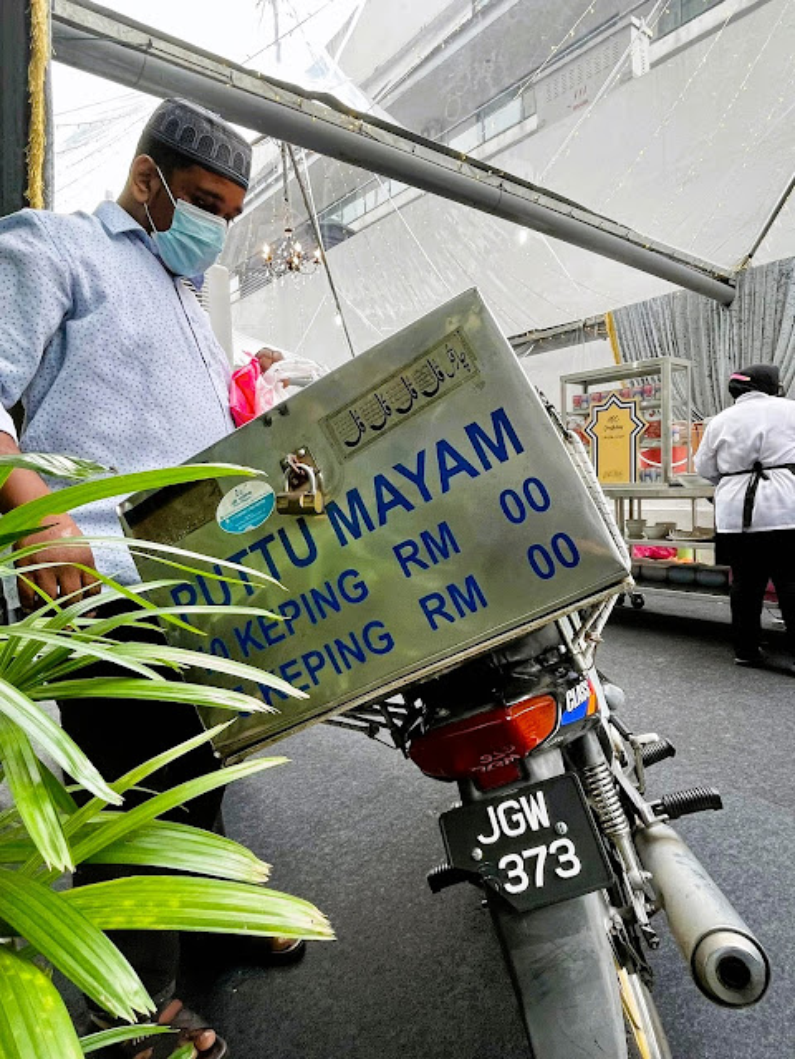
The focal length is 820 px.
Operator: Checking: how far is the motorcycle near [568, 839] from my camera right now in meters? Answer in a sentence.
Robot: The motorcycle near [568, 839] is at a depth of 1.057 m.
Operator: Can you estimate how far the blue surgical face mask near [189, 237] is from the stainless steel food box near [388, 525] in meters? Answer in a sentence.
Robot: In the real scene, the stainless steel food box near [388, 525] and the blue surgical face mask near [189, 237] are separated by 0.777 m, point to point.
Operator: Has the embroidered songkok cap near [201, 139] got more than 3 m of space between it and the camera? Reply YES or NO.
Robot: NO.
